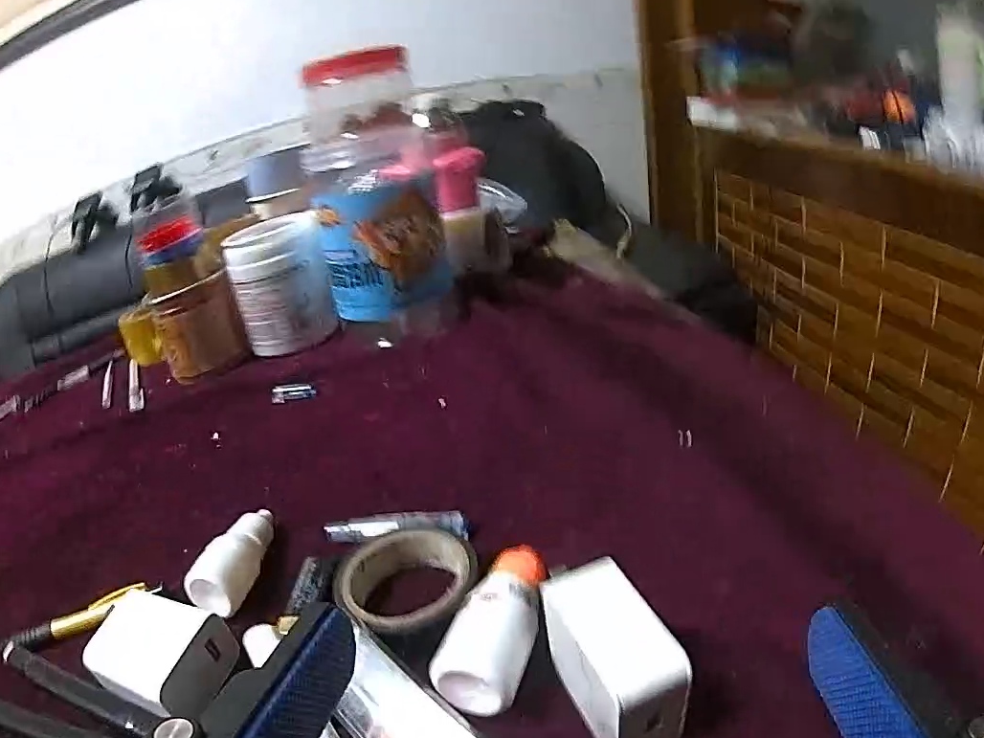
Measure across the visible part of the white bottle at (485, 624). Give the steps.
True size ≈ 2.7 cm
Endpoints: (457, 611), (533, 646)
Size in the image = sqrt((533 - 457)^2 + (646 - 611)^2) = 84 px
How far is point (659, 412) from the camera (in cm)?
31.4
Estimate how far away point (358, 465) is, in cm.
29.9
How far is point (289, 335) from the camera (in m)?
0.428
